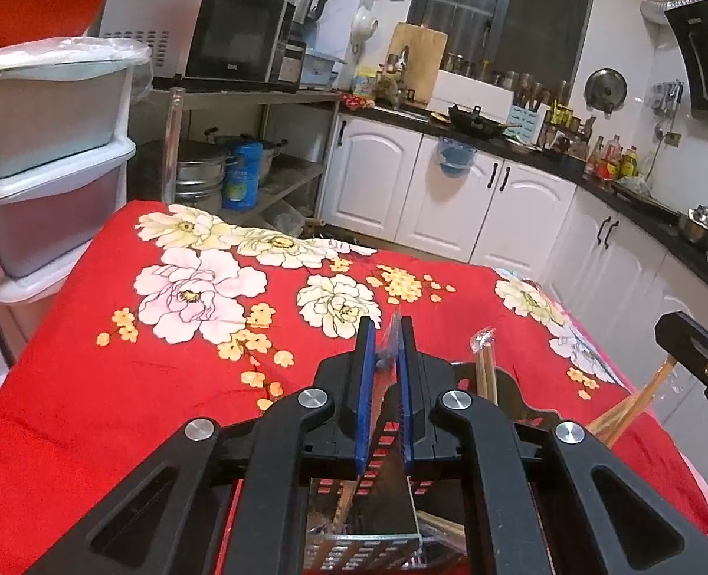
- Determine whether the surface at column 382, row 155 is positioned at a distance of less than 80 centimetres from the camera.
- no
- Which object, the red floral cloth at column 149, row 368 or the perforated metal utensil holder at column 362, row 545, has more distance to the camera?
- the red floral cloth
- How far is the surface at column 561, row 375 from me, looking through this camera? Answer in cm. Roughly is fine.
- 42 centimetres
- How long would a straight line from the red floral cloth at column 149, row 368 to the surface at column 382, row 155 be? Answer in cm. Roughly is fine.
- 155 centimetres
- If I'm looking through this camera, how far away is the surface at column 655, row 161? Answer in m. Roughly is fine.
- 1.45 metres
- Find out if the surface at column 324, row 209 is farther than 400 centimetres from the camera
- no
